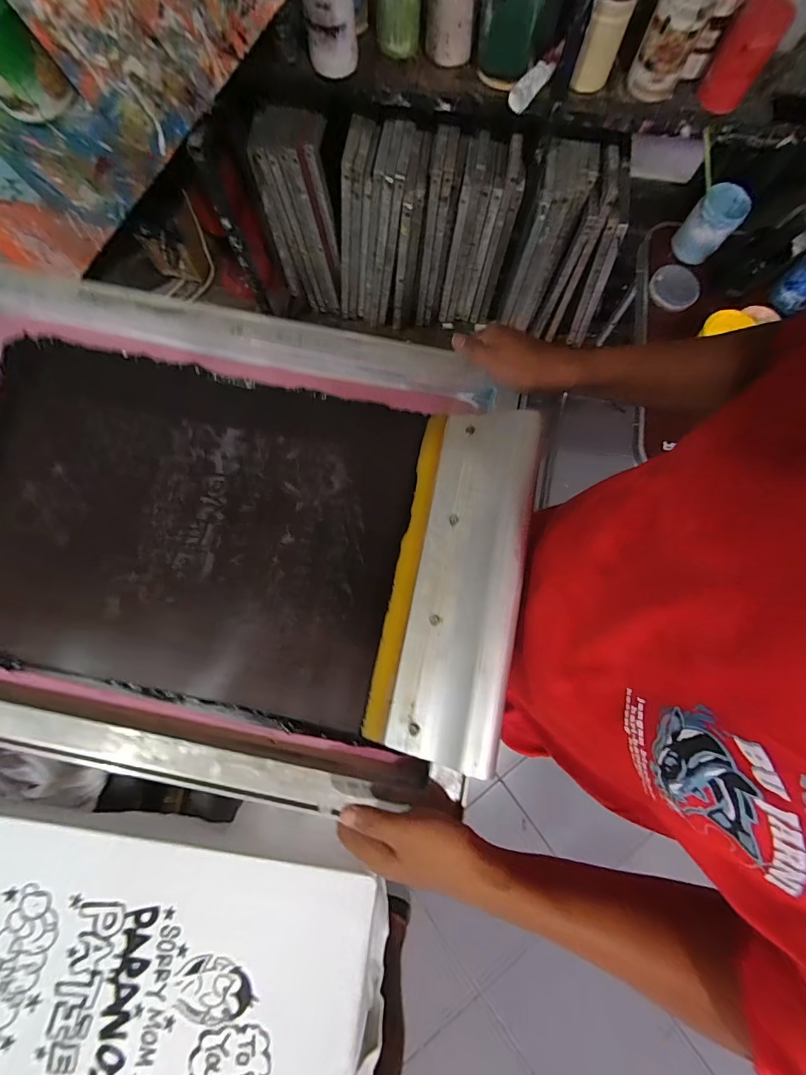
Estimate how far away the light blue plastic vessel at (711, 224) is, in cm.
86.7
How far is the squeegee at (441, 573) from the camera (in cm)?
40.9
